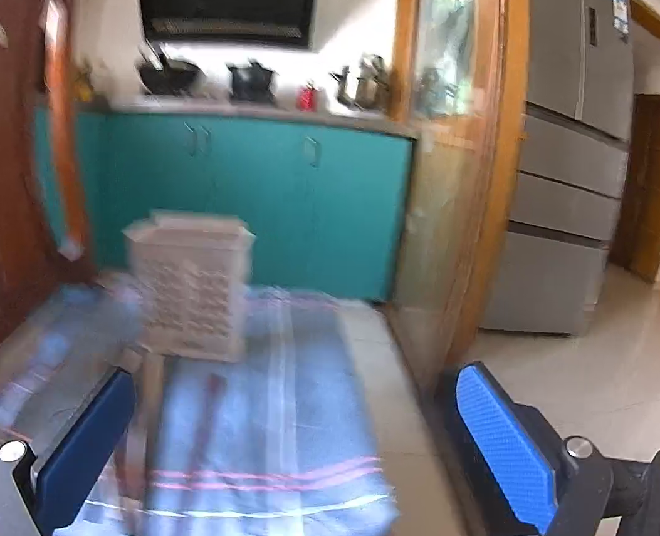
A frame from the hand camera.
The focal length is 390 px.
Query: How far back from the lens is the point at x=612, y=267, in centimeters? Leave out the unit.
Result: 282.3
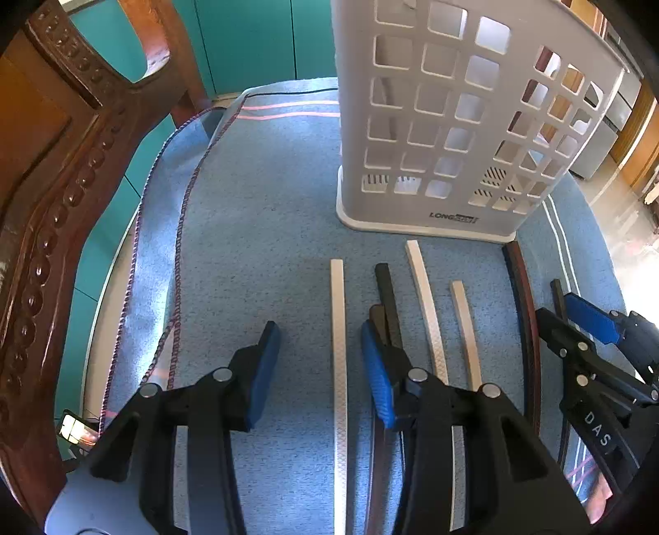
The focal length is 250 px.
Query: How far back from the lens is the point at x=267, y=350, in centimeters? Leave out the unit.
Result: 9.8
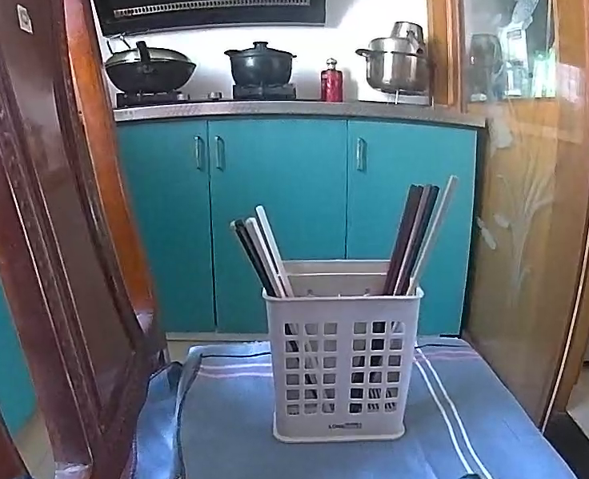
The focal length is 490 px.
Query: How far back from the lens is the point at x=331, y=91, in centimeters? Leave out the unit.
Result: 189.2
